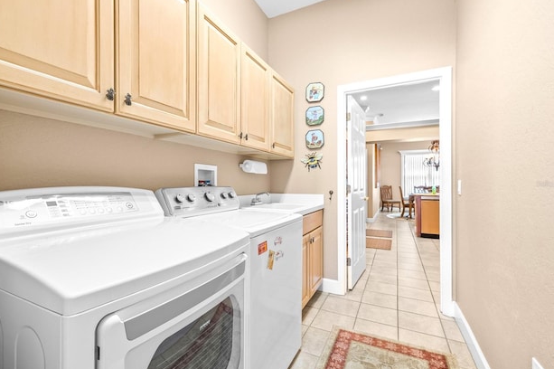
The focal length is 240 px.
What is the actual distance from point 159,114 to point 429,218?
5.45 metres

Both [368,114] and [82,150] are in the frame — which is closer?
[82,150]

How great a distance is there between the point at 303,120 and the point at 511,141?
180 cm

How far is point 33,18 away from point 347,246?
8.40 feet

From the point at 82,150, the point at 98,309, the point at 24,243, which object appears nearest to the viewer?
the point at 98,309

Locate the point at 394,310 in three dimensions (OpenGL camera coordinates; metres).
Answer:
(1.04, -1.12, -2.16)

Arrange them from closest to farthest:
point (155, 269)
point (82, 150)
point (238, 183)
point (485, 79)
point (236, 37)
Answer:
point (155, 269), point (82, 150), point (485, 79), point (236, 37), point (238, 183)

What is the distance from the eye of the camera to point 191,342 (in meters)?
0.76

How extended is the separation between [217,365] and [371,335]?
1.37m

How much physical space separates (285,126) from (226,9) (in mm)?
1126

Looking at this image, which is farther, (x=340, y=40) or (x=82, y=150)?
(x=340, y=40)

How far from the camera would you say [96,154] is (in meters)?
1.21

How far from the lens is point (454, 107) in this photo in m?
2.04

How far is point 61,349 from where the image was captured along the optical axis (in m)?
0.47

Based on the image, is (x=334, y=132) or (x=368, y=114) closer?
(x=334, y=132)

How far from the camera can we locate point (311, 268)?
2.16 meters

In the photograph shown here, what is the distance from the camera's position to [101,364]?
503 mm

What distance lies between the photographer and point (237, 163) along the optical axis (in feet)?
7.47

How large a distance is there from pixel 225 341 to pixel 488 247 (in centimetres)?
144

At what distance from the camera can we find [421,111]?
553cm

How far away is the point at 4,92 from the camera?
2.63 feet

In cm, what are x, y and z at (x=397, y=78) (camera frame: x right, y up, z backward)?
(110, 98, -223)

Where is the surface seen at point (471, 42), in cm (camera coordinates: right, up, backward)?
(131, 95, -163)
